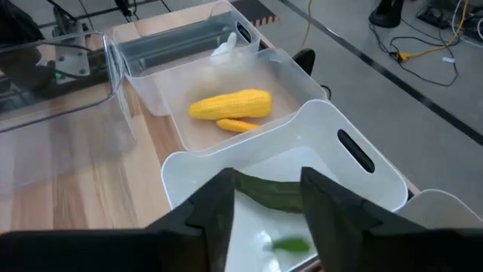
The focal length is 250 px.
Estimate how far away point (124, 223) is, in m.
0.279
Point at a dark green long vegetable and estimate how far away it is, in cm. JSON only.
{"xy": [275, 195], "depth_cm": 26.1}
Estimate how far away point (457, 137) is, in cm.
140.7
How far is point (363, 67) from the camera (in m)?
1.821
